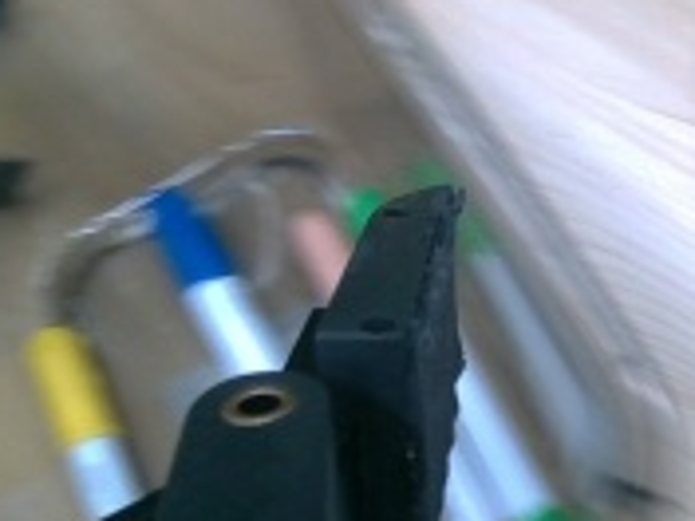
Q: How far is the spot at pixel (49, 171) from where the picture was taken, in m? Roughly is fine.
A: 0.37 m
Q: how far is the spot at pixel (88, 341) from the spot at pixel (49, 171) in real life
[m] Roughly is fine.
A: 0.08 m
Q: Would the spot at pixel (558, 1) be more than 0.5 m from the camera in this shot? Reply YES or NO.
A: NO
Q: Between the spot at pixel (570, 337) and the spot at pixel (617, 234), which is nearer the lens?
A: the spot at pixel (570, 337)
